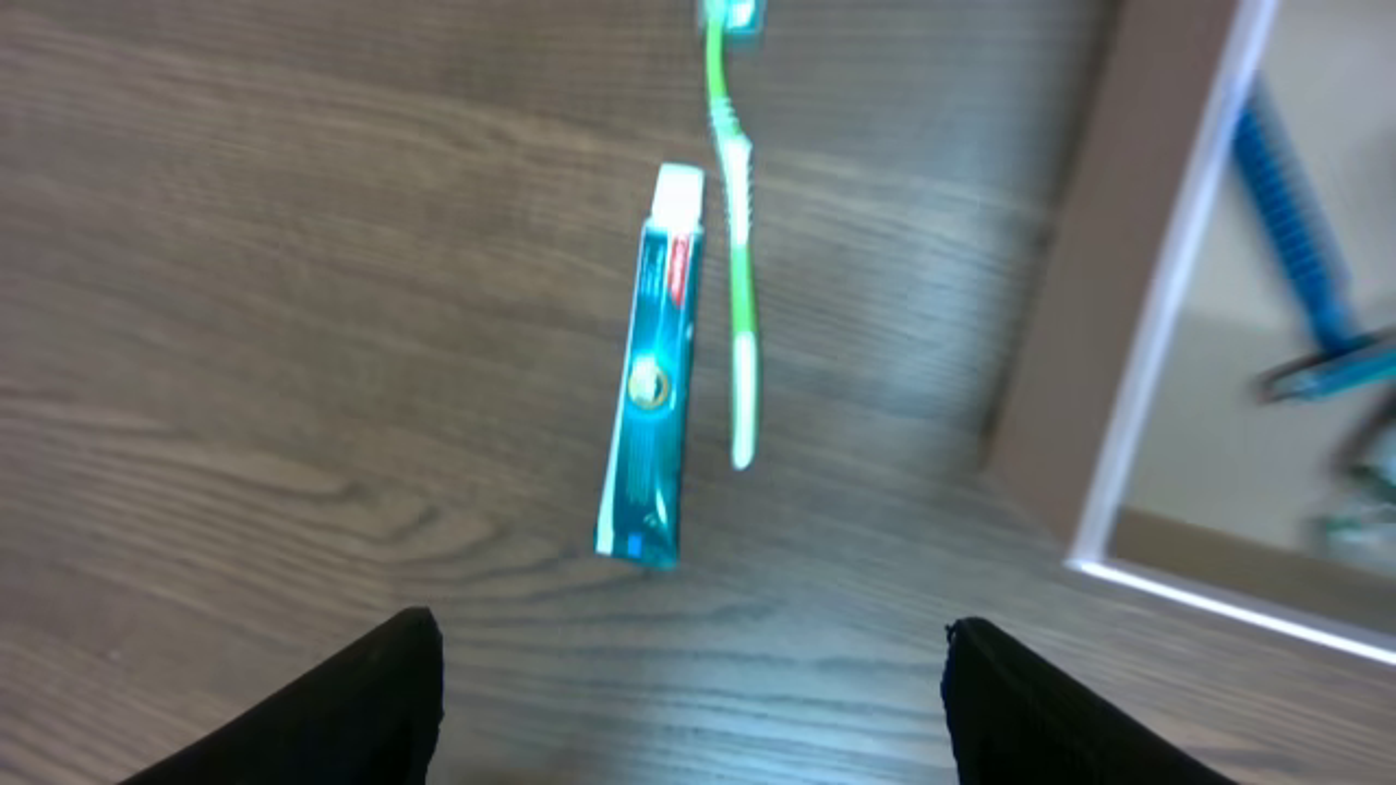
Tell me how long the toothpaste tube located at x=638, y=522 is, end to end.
approximately 5.8 inches

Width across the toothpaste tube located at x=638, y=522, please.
approximately 0.9 inches

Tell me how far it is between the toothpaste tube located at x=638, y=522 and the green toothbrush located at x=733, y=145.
approximately 5.6 inches

